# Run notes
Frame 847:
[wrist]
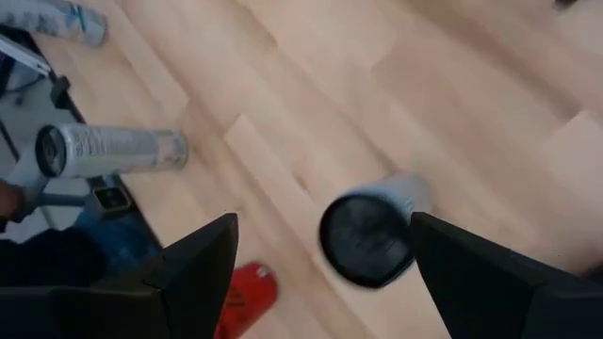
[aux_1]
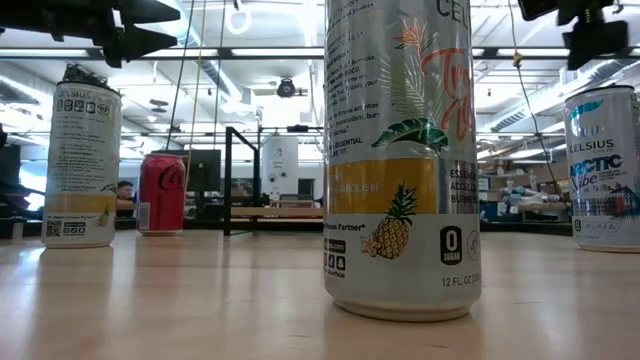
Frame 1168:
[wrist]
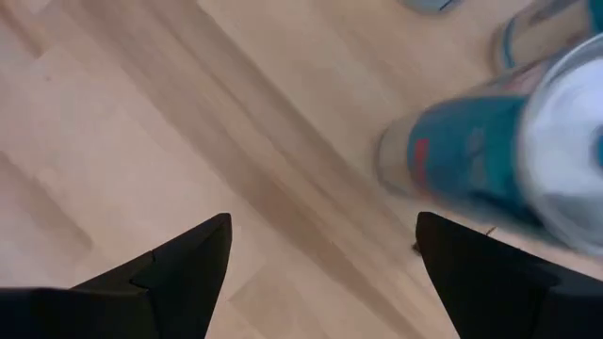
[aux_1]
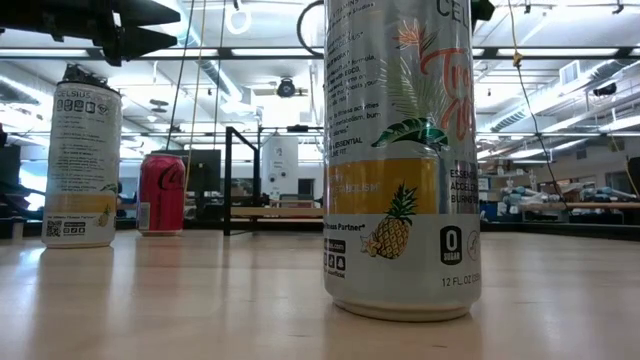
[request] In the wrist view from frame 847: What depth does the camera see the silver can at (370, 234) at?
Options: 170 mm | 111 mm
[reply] 170 mm
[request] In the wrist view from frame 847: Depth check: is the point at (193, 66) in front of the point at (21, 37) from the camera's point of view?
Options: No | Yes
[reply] Yes
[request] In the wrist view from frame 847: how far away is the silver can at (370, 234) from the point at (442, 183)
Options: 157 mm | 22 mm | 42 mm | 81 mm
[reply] 157 mm
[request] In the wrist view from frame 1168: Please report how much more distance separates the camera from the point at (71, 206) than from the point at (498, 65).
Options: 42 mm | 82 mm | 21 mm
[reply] 42 mm
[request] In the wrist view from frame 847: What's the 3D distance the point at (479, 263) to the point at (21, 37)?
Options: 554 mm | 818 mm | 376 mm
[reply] 818 mm
